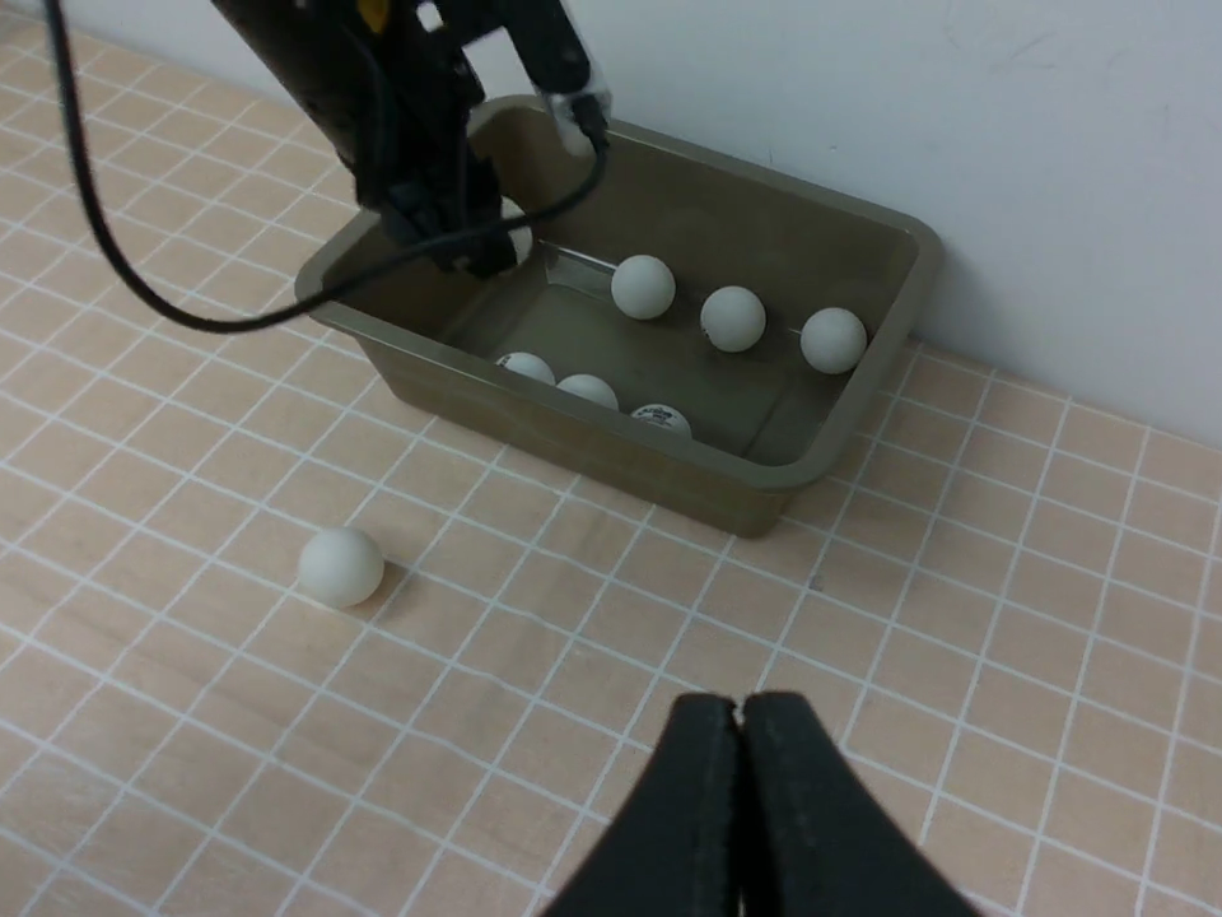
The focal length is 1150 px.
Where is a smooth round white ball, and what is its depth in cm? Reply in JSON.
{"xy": [339, 568], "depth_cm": 57.3}
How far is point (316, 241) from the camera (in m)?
0.78
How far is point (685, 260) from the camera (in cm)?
74.9
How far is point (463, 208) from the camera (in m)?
0.51
